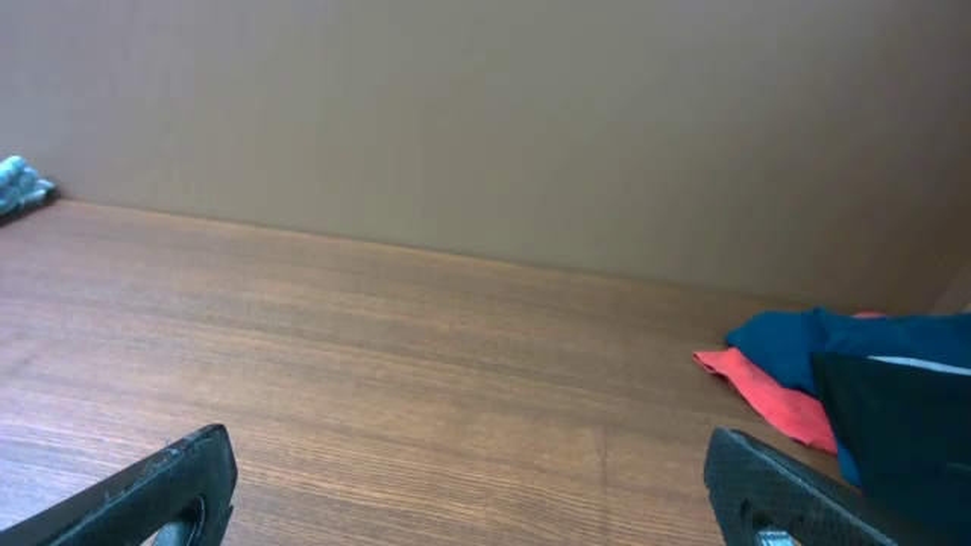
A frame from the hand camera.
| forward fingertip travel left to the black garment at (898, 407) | 20.6 cm. |
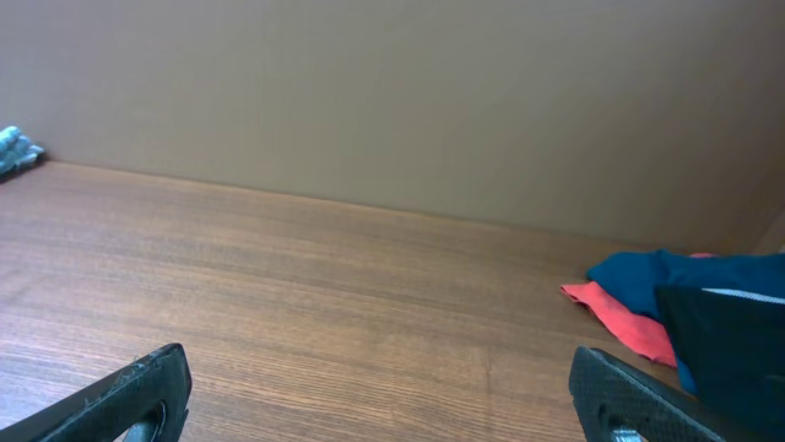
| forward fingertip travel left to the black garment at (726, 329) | 20.6 cm. |
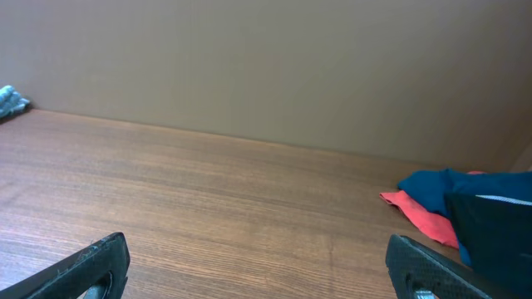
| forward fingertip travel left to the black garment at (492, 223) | 20.6 cm. |
